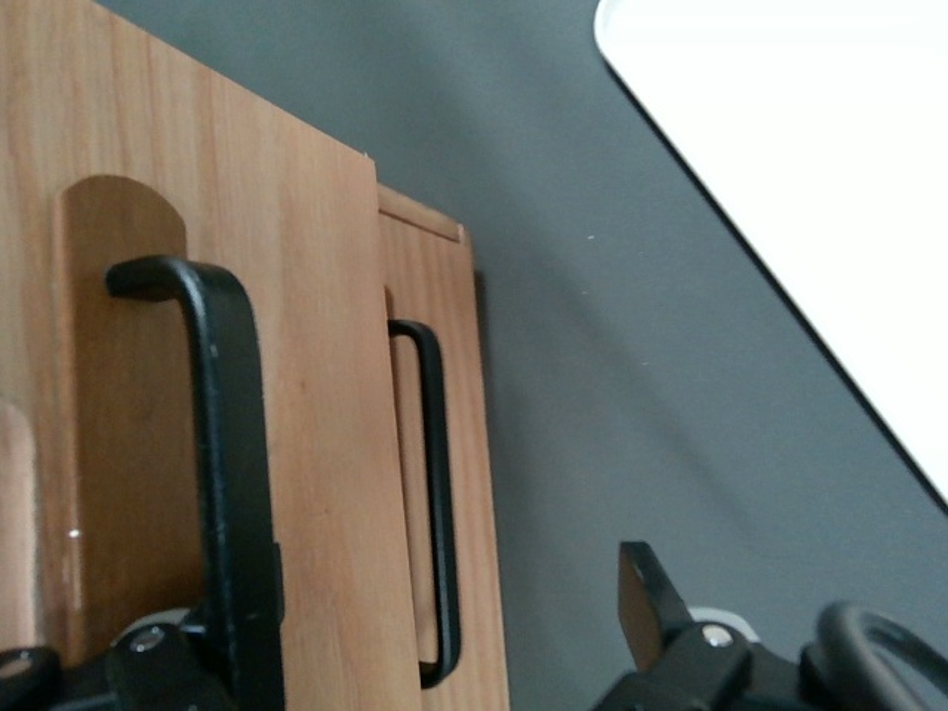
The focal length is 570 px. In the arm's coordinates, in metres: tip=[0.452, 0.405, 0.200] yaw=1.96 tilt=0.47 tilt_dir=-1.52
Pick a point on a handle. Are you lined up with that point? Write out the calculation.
Handle: pixel (230, 443)
Where the gripper would land: (622, 447)
Gap right in the picture ≈ -0.018 m
Gap up in the picture ≈ 0.035 m
Picture right, in the arm's axes = (cos(yaw), sin(yaw)) = (cos(1.96), sin(1.96)) = (-0.379, 0.925)
Picture up, in the arm's axes = (-sin(yaw), cos(yaw)) = (-0.925, -0.379)
Move = gap right × picture right + gap up × picture up = -0.018 × (-0.379, 0.925) + 0.035 × (-0.925, -0.379) = (-0.026, -0.030) m
Target = tip + move = (0.452, 0.405) + (-0.026, -0.030) = (0.426, 0.375) m
Distance to move = √((-0.026)² + (-0.030)²) = 0.040 m
Lined up (within 0.02 m)? 0.040 ≥ 0.02, so no
